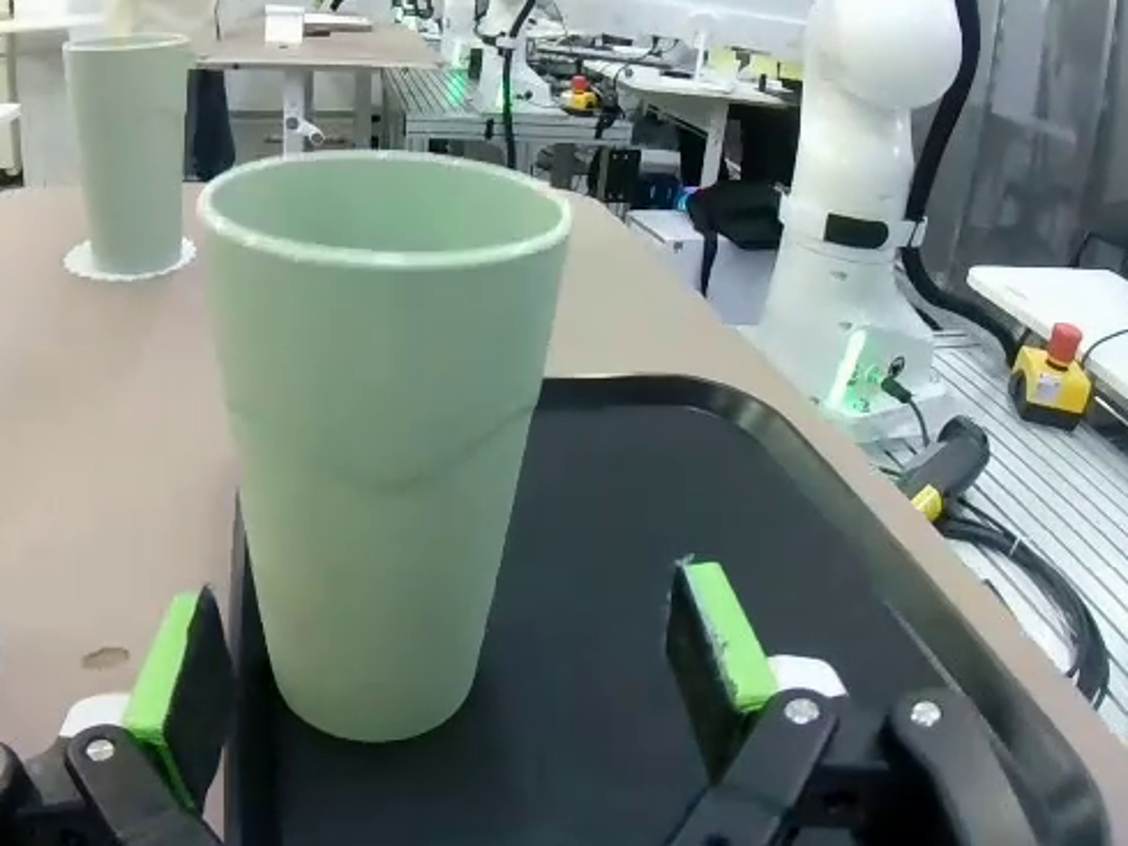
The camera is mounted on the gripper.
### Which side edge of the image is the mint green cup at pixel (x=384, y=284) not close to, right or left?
right

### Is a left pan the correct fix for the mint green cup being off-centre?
yes

